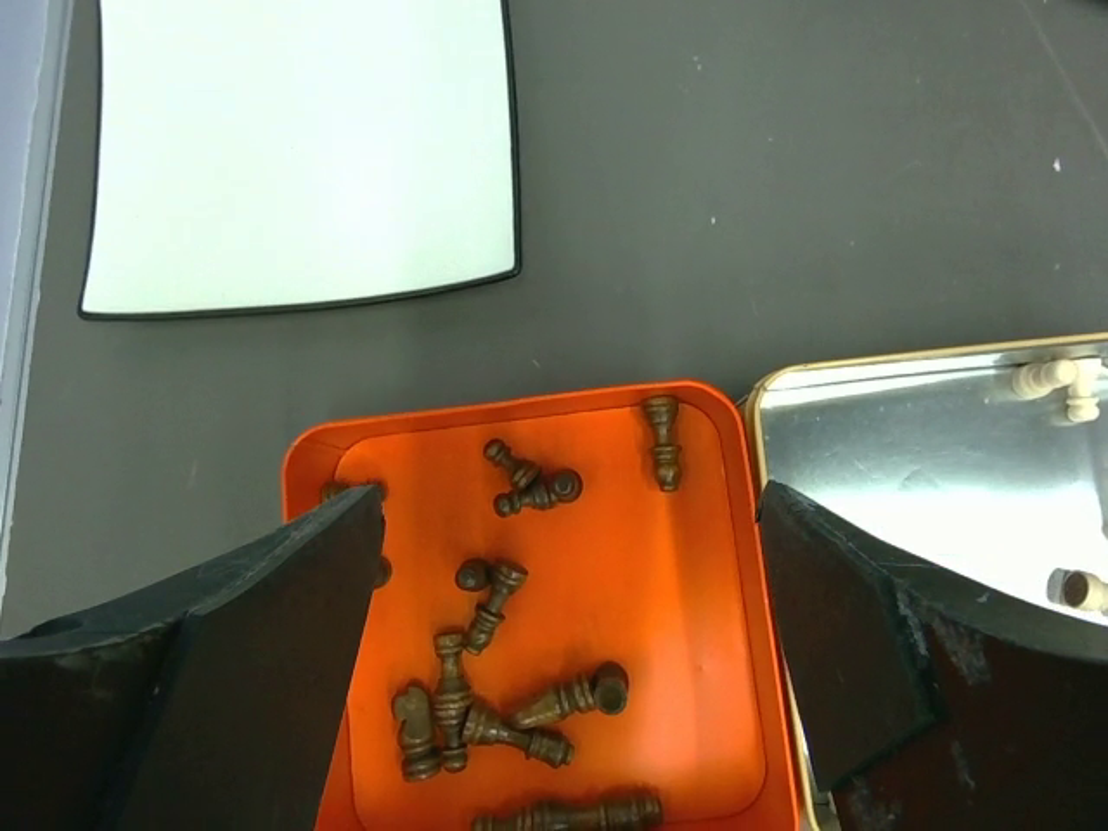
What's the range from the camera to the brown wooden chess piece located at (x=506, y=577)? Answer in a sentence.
The brown wooden chess piece located at (x=506, y=577) appears at a camera distance of 29.6cm.
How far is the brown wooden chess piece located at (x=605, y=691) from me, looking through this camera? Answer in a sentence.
The brown wooden chess piece located at (x=605, y=691) has a depth from the camera of 27.1cm.
